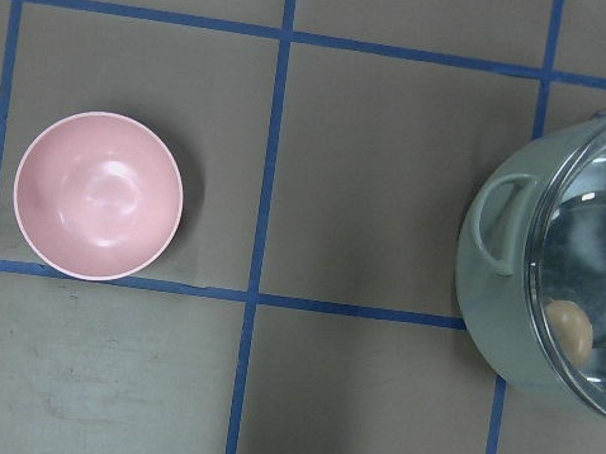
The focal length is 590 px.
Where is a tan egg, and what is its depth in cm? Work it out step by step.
Location: (567, 320)
Endpoints: (558, 301), (587, 359)
Apparent size = √((587 - 558)² + (359 - 301)²) = 65 px
Actual size ≈ 5.4 cm
Distance = focal length · actual size / apparent size = 590 · 5.4 / 65 = 49.0 cm
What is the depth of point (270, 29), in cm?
53.2
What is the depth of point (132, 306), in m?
0.532
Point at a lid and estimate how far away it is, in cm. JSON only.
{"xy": [587, 235], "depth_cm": 50.7}
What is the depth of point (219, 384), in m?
0.536
